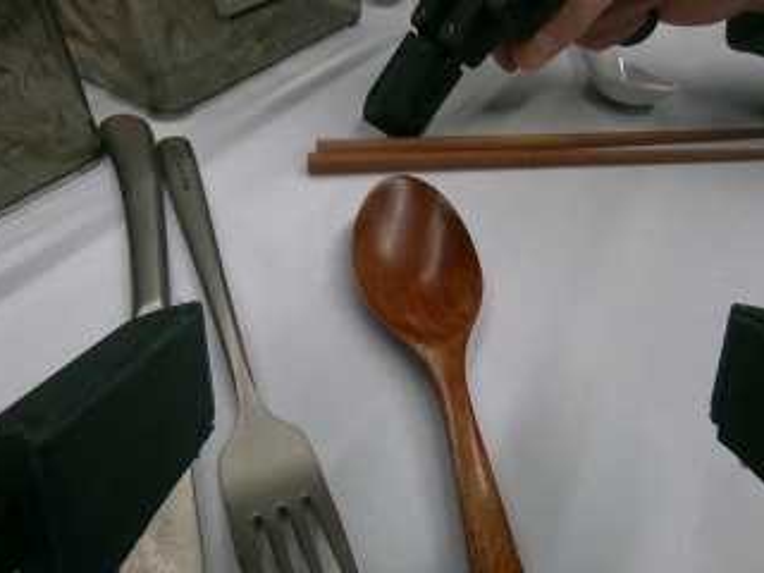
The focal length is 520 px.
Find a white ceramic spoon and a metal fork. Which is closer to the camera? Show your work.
White ceramic spoon: pixel (626, 79), depth ≈ 27.0 cm
Metal fork: pixel (254, 440), depth ≈ 13.2 cm
Compare the depths: 13.2 < 27.0
Closer to the camera: metal fork
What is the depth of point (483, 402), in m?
0.15
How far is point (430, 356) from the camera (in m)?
0.15
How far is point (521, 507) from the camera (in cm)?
13.1
